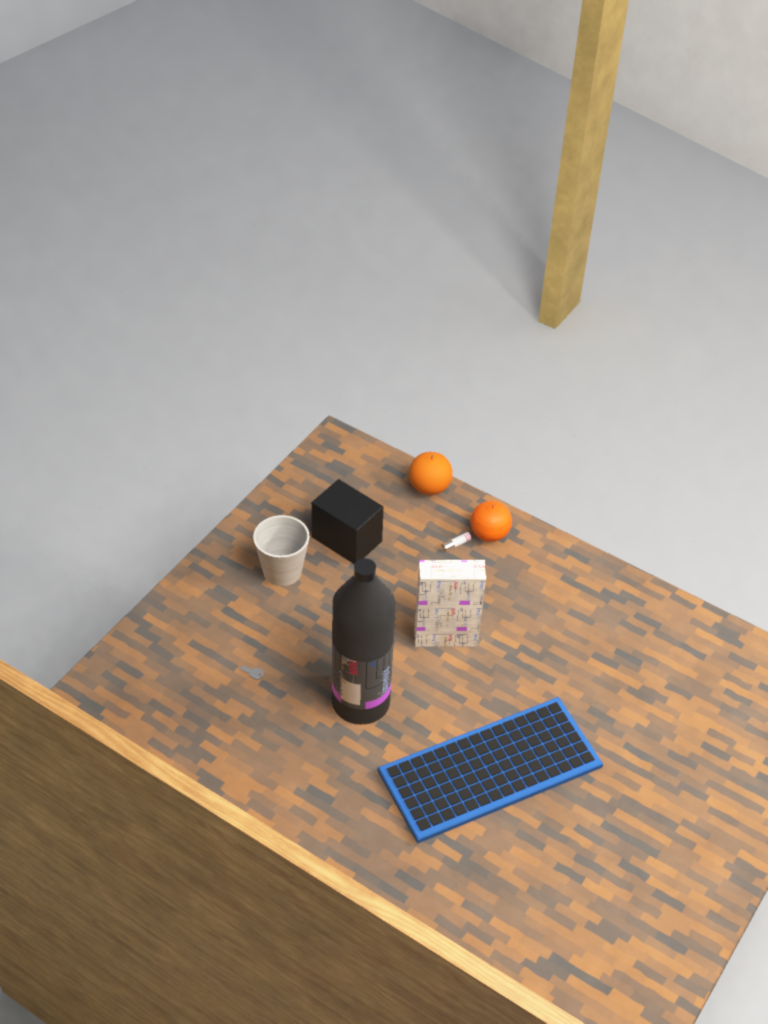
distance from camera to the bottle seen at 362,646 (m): 2.09
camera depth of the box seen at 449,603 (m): 2.25
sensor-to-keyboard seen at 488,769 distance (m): 2.16
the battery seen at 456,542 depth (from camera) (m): 2.46
